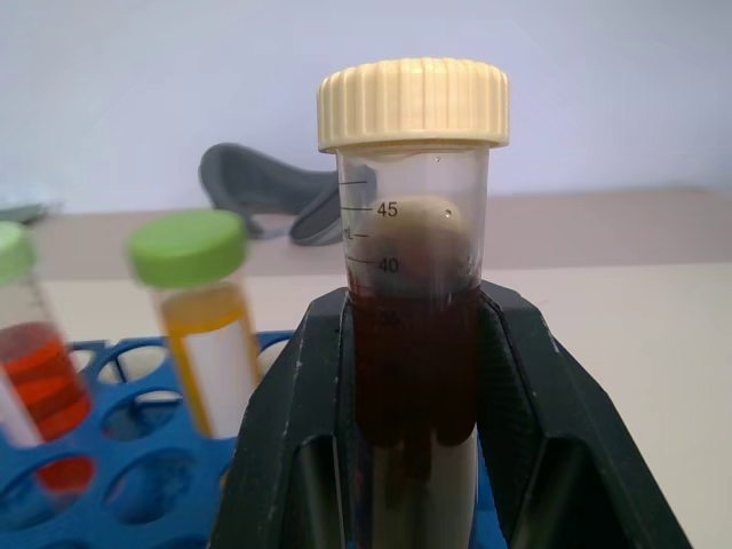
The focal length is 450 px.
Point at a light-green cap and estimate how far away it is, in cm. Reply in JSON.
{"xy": [191, 248], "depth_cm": 13.2}
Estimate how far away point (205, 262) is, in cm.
13.4
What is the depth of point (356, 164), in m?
0.072
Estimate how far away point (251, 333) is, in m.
0.159
